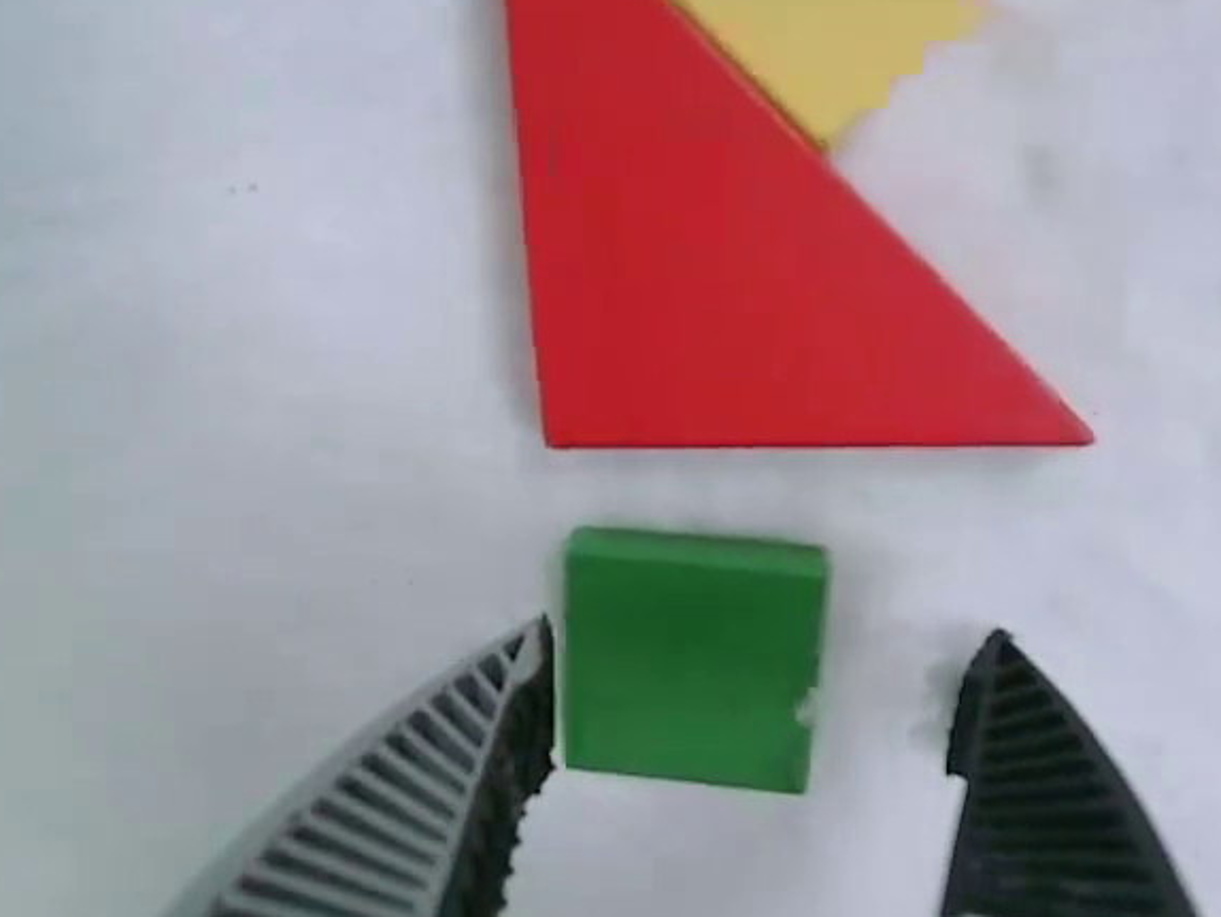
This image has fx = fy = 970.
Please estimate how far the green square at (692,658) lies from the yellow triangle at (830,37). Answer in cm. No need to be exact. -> The distance is about 8 cm.
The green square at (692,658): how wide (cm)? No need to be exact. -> 3 cm, roughly.
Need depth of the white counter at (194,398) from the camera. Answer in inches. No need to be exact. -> Estimated at 5 in.
